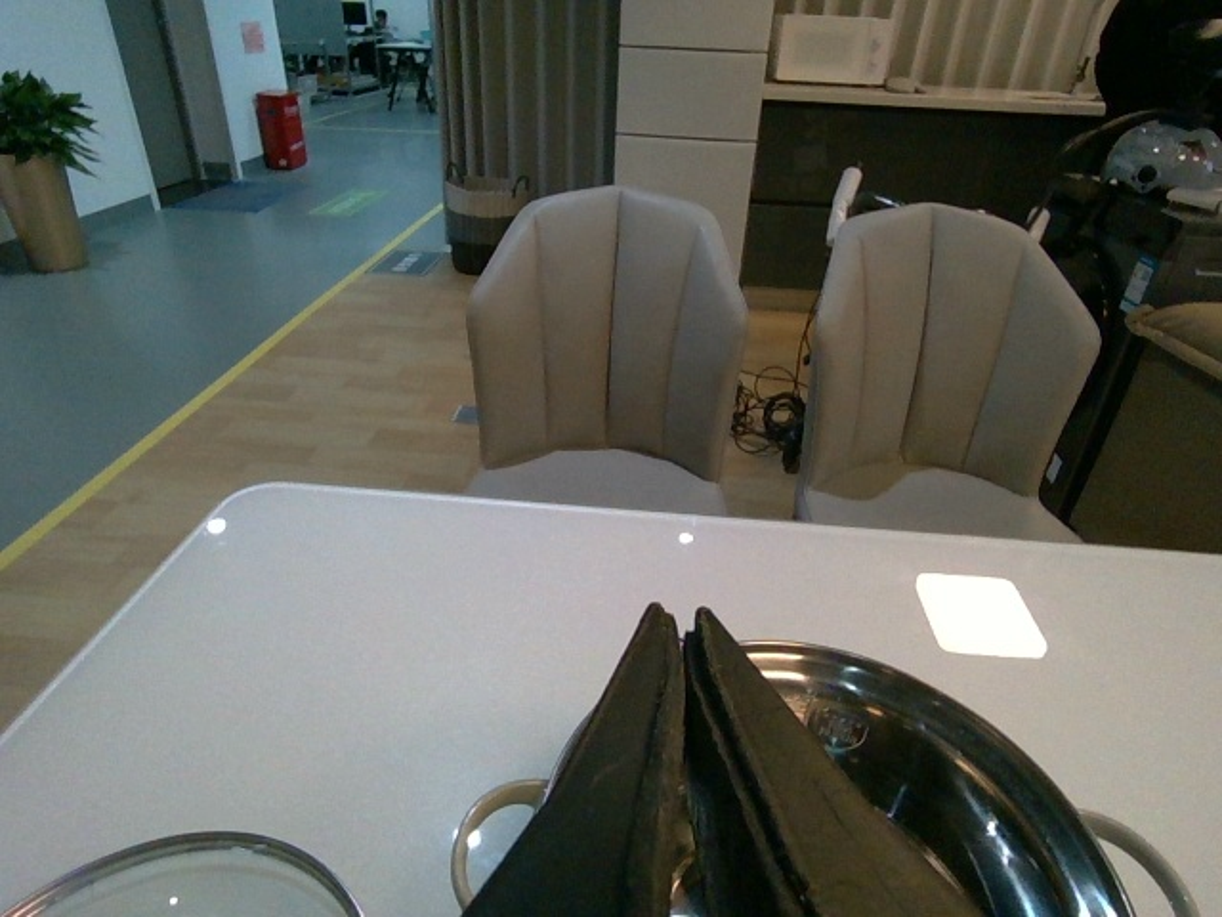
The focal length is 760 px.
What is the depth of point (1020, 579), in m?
0.71
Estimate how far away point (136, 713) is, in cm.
53.7
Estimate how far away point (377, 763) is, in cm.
51.1
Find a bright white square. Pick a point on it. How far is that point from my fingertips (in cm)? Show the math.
Where the fingertips would meet: at (675, 629), depth ≈ 10.2 cm
Bright white square: at (978, 616), depth ≈ 66.6 cm
Ahead = object depth − fingertip depth = 66.6 − 10.2 = 56.4 cm
Right of the fingertips ≈ 31.6 cm
Down from the fingertips ≈ 10.8 cm
Straight-line distance = √(ahead² + right² + down²) = √(56.4² + 31.6² + 10.8²) = 65.5 cm
